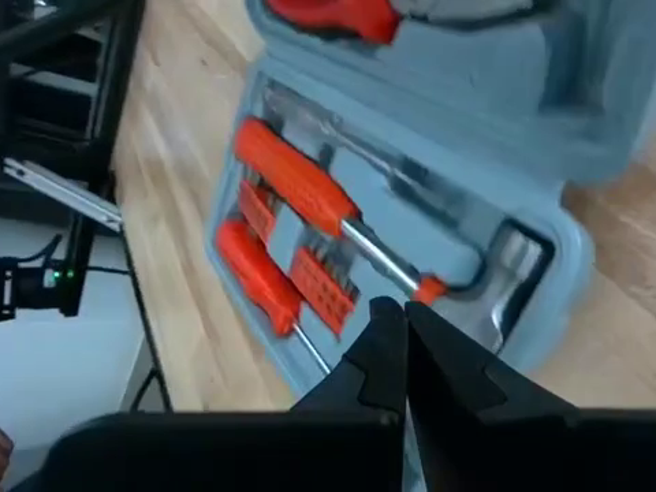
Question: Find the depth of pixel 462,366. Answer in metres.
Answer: Roughly 0.069 m

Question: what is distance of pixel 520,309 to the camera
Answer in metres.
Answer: Roughly 0.111 m

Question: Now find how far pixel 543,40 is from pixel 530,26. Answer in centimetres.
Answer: Roughly 0.6 cm

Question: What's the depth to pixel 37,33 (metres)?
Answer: Roughly 0.494 m

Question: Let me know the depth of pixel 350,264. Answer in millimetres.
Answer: Roughly 165 mm

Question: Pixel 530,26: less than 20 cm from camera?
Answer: Yes

